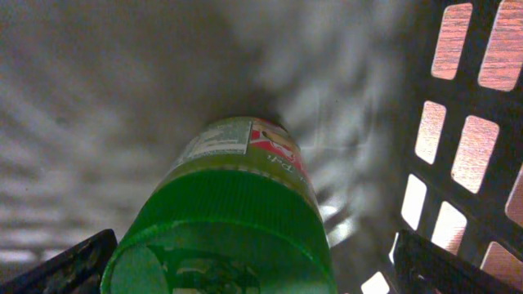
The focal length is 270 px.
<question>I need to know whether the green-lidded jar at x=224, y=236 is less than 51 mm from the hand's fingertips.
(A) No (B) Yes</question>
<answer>B</answer>
